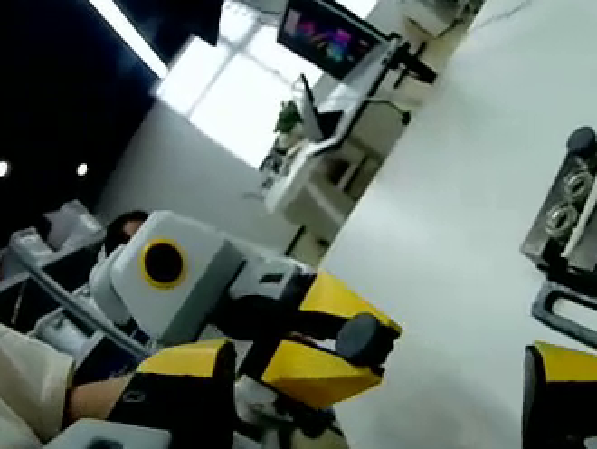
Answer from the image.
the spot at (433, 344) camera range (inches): 11.5
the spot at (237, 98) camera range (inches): 169.7
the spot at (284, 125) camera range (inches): 128.5
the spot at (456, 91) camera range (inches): 22.0
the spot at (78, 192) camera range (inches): 169.0
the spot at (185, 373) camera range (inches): 3.7
